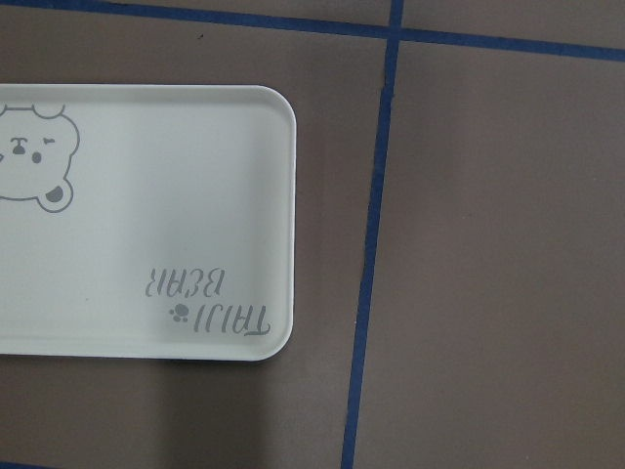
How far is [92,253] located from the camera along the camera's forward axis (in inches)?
14.92

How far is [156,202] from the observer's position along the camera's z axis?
14.84 inches

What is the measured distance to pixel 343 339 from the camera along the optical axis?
37.7 centimetres

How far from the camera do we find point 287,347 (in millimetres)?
378

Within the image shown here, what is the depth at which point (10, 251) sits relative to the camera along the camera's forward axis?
14.96 inches

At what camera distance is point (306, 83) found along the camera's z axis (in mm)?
374

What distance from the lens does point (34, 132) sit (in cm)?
37.8

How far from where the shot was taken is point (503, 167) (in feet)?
1.220

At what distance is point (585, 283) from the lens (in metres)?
0.372

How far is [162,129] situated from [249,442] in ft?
0.892

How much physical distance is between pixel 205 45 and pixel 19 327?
11.22 inches

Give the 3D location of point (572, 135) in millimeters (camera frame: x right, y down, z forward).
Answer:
(213, -80, 370)

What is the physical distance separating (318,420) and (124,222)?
0.233m

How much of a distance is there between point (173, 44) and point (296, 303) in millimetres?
239

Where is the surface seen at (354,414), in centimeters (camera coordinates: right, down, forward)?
(3.4, 15.2, 37.8)

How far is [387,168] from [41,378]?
342 mm

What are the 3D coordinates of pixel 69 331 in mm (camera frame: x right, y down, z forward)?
(-205, 83, 380)

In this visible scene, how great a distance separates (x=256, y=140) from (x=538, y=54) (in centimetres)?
24.2
